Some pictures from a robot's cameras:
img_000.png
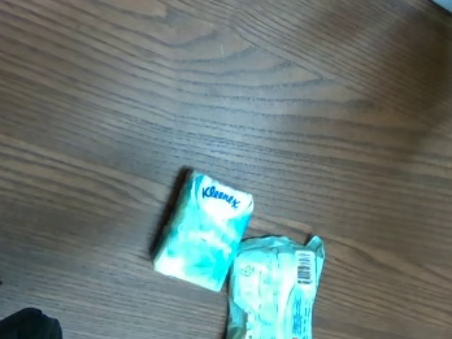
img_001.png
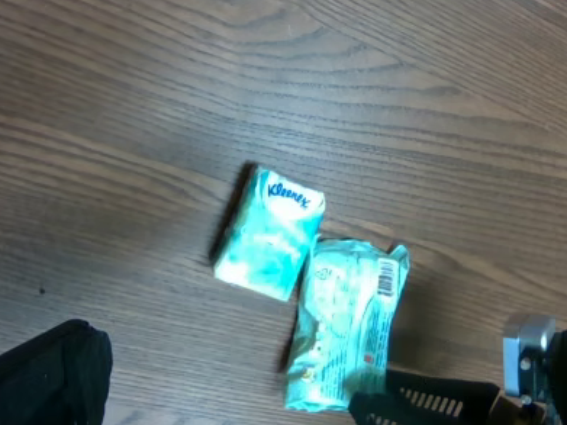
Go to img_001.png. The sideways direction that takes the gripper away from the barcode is left.
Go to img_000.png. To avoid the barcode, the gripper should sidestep left.
